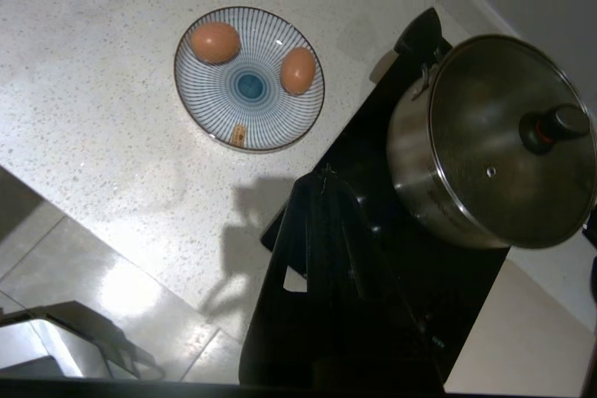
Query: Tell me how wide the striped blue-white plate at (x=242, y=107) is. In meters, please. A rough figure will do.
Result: About 0.17 m.
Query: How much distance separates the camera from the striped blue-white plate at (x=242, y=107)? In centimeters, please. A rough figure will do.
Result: The depth is 42 cm.
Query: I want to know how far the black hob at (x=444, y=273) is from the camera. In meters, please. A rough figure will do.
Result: I'd say 0.45 m.
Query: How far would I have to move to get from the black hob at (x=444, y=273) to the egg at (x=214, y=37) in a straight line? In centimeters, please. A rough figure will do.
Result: My estimate is 39 cm.
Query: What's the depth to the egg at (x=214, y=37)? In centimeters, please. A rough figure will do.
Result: Its depth is about 39 cm.
